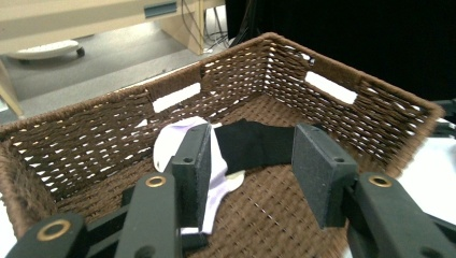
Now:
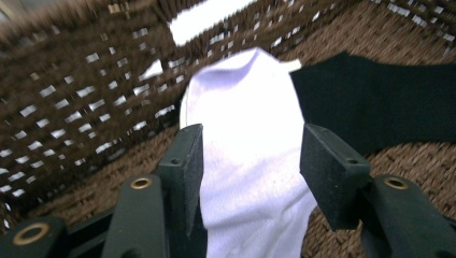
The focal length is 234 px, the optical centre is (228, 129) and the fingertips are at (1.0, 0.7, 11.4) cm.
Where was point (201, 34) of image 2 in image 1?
[168, 108]
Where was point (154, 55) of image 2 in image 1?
[144, 116]
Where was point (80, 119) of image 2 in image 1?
[101, 145]
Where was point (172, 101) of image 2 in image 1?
[150, 141]
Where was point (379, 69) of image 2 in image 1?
[263, 127]
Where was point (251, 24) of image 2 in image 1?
[194, 104]
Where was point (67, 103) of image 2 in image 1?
[99, 135]
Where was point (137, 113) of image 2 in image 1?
[130, 146]
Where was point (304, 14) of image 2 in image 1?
[227, 100]
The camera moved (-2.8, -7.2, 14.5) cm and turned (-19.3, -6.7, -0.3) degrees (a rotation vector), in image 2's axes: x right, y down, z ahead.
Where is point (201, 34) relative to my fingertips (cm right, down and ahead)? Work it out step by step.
In image 1: (168, 108)
Lens distortion: small
With the camera's turn undone = (168, 108) rotated by (19.3, 6.7, 0.3) degrees = (193, 24)
Shift in y = 24 - 34 = -10 px
Pixels from centre = 24 - 129 = -105 px
Depth = (focal length * move down - pixels from centre * move ahead) / shift = (234 * (-7.2) - (-105) * 14.5) / (-10) = (-1684.8 - (-1522.5)) / (-10) = -162.3 / (-10) = 16.2 cm
Right of the camera = (x - centre x) * depth / focal length = (201 - 228) * 16.2 / 234 = -1.9 cm
Down from the camera = (y - centre y) * depth / focal length = (34 - 129) * 16.2 / 234 = -6.6 cm
Offset = (right, down, depth) - fingertips = (-1.9, -6.6, 16.2) - (1.0, 0.7, 11.4) = (-2.9, -7.3, 4.8) cm
Between the fingers? no
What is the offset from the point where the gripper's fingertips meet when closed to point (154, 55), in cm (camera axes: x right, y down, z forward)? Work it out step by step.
In image 1: (144, 116)
Lens distortion: small
With the camera's turn undone = (144, 116) rotated by (19.3, 6.7, 0.3) degrees = (169, 34)
Shift in y = 34 - 55 = -21 px
Pixels from centre = 34 - 129 = -95 px
Depth = (focal length * move down - pixels from centre * move ahead) / shift = (234 * (-7.2) - (-95) * 14.5) / (-21) = (-1684.8 - (-1377.5)) / (-21) = -307.3 / (-21) = 14.6 cm
Right of the camera = (x - centre x) * depth / focal length = (154 - 228) * 14.6 / 234 = -4.6 cm
Down from the camera = (y - centre y) * depth / focal length = (55 - 129) * 14.6 / 234 = -4.6 cm
Offset = (right, down, depth) - fingertips = (-4.6, -4.6, 14.6) - (1.0, 0.7, 11.4) = (-5.6, -5.3, 3.2) cm
Between the fingers? no
